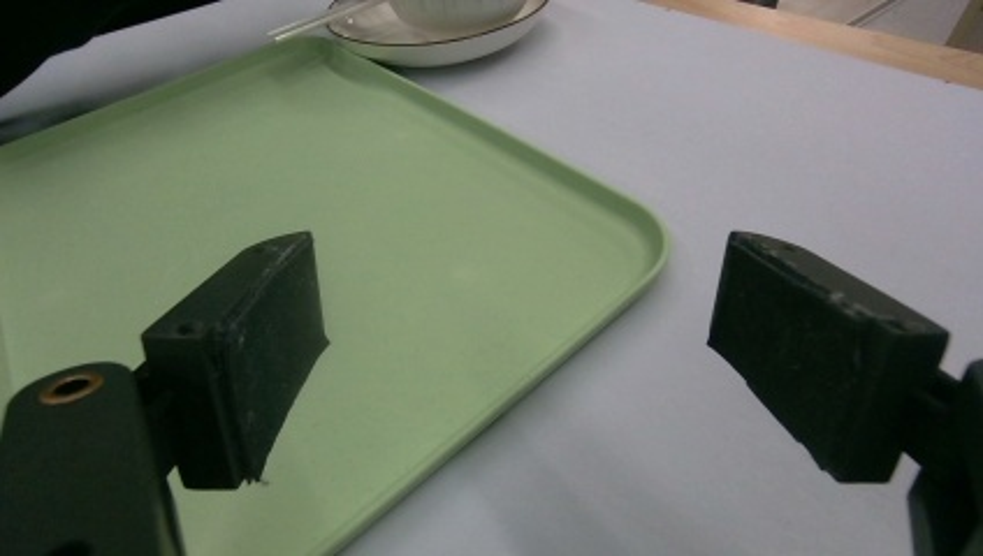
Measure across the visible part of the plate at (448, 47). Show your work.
Real size ~ 14.1 cm
Edges: (337, 35), (527, 32)
Size in pixels = sqrt((527 - 337)**2 + (35 - 32)**2) = 190 px
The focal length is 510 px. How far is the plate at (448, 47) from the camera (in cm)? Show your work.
Distance = focal length * real size / size in pixels = 510 * 14.1 / 190 = 37.8 cm
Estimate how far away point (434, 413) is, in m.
0.184
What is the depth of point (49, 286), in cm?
25.3
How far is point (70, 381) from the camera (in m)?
0.067
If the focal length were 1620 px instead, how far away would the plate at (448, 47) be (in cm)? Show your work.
Distance = focal length * real size / size in pixels = 1620 * 14.1 / 190 = 120.2 cm
